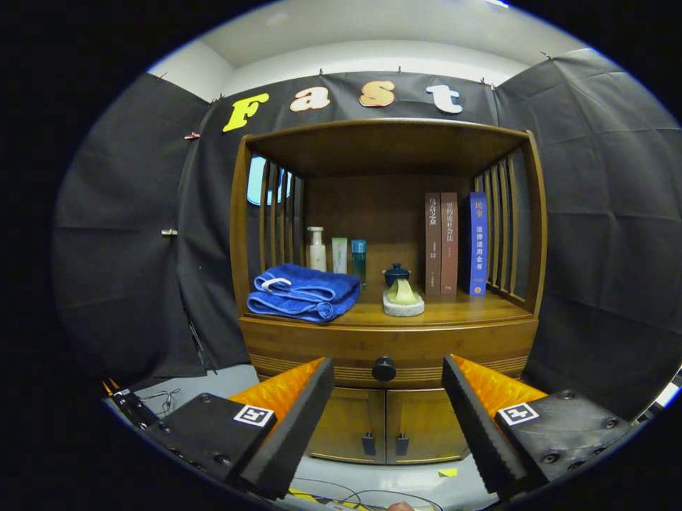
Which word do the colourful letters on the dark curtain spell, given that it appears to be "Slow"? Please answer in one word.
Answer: Fast
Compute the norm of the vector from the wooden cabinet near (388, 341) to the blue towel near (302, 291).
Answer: around 7.0 inches
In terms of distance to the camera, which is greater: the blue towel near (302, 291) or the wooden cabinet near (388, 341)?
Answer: the blue towel
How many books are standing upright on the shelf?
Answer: Three books
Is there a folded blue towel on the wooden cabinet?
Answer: Yes, there is.
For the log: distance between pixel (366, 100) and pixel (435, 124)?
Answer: around 39.5 inches
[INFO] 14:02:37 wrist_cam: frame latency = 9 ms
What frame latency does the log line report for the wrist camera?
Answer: The reported frame latency is 9 ms.
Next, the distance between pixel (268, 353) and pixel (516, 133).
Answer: around 26.1 inches
